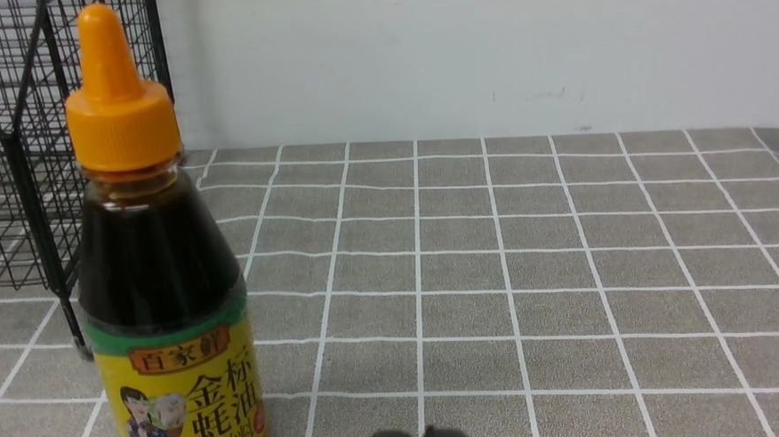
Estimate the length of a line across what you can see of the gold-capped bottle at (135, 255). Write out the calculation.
Physical size ≈ 4.7 cm
Opposite edges: (80, 266), (222, 238)
Size in the image = √((222 − 80)² + (266 − 238)²) = 145 px
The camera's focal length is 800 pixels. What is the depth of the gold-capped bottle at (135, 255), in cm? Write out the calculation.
Depth = focal length × physical size / size in the image = 800 × 4.7 / 145 = 25.9 cm
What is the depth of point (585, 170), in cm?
55.2
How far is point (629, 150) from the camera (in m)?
0.574
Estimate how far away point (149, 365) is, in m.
0.276
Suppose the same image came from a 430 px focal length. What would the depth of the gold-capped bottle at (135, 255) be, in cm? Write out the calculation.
Depth = focal length × physical size / size in the image = 430 × 4.7 / 145 = 13.9 cm
